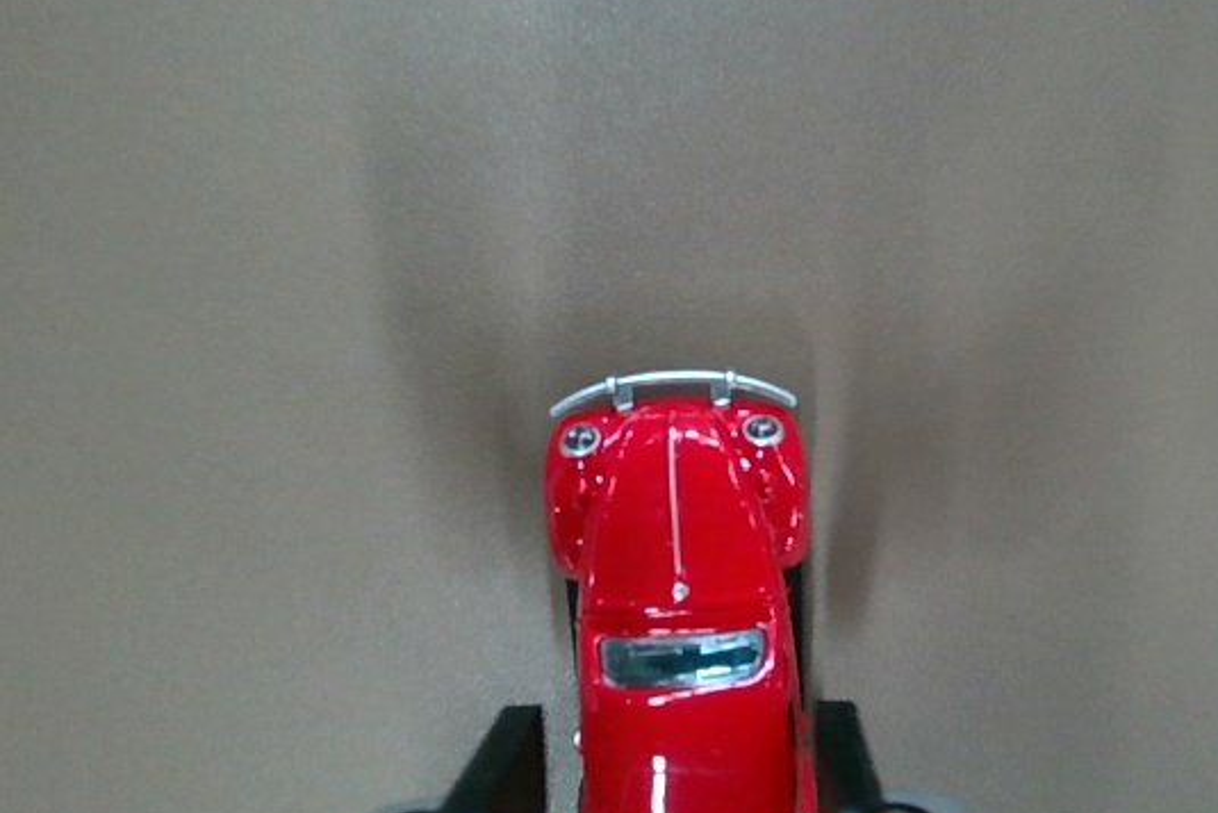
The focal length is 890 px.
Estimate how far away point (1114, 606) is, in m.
0.178
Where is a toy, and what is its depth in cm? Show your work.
Pixel: (675, 495)
Opposite edges: (576, 659), (802, 652)
Size in pixels = √((802 − 576)² + (659 − 652)²) = 226 px
Physical size ≈ 3.7 cm
Depth = focal length × physical size ÷ size in pixels = 890 × 3.7 ÷ 226 = 14.6 cm
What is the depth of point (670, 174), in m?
0.156
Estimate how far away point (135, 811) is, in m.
0.178
